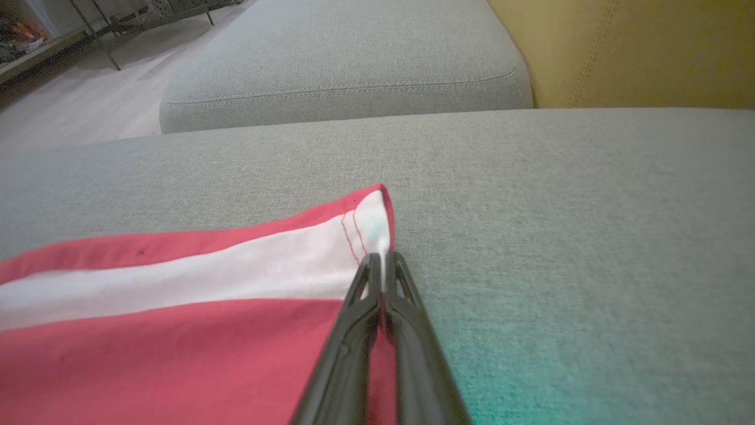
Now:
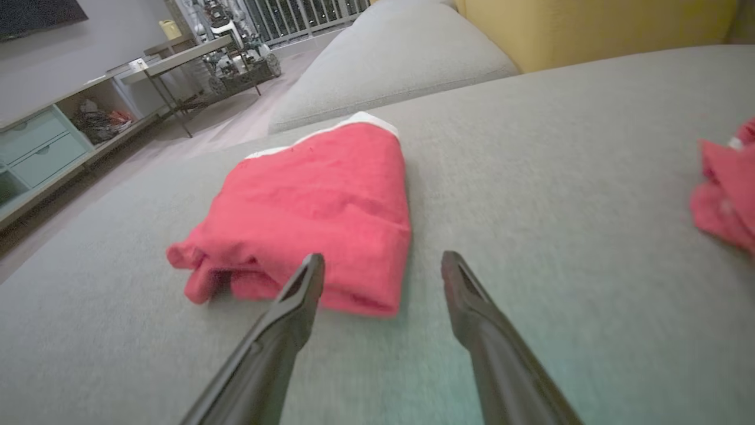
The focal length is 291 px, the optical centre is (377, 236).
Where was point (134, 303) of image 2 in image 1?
out of view
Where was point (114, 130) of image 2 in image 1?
[19, 48]
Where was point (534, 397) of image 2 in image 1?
on the gripper
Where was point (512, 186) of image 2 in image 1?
out of view
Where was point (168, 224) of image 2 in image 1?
out of view
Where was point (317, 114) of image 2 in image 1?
[228, 98]
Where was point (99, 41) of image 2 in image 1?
out of view
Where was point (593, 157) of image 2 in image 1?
out of view
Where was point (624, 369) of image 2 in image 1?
out of view
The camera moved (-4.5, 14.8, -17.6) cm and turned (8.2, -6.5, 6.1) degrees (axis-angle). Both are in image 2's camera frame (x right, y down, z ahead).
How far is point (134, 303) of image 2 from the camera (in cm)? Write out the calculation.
In image 1: out of view, so can't triangulate
Depth by eye ≈ 23.5 cm
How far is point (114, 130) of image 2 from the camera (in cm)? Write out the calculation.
In image 1: (19, 48)
Lens distortion: too large to triangulate
Depth by eye ≈ 205.6 cm
